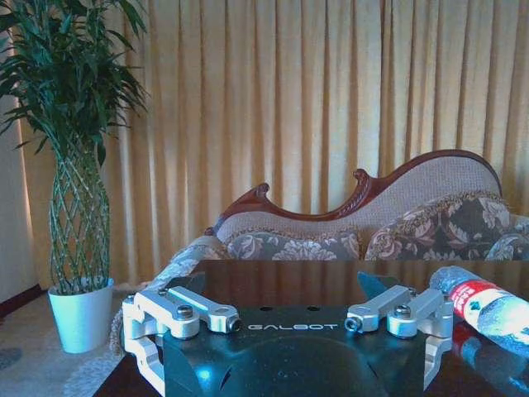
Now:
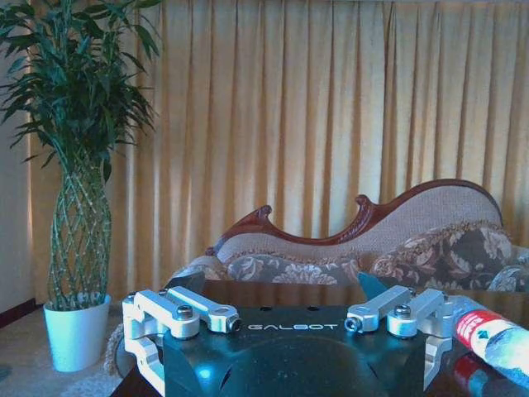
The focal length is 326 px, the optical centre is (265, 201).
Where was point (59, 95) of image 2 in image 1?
[45, 78]
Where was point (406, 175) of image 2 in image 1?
[404, 147]
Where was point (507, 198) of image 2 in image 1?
[508, 166]
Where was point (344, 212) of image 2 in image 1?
[343, 187]
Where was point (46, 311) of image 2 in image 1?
[51, 296]
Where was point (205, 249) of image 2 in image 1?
[204, 229]
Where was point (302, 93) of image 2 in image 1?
[296, 66]
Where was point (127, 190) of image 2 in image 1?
[123, 173]
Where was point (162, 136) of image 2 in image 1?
[155, 116]
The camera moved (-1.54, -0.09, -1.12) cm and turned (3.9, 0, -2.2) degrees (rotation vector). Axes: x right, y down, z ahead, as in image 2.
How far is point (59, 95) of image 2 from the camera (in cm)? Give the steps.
In image 1: (45, 78)
Lens distortion: small
Corrected for the turn = (45, 78) rotated by (-3.9, 0, 2.2) degrees = (55, 95)
Parallax in x = 55 - 59 = -4 px, too small to triangulate
Depth by eye ≈ 160.6 cm
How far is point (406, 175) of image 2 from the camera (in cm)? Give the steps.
In image 1: (404, 147)
Lens distortion: small
Corrected for the turn = (404, 147) rotated by (-3.9, 0, 2.2) degrees = (404, 175)
Parallax in x = 404 - 406 = -2 px, too small to triangulate
Depth by eye ≈ 243.0 cm
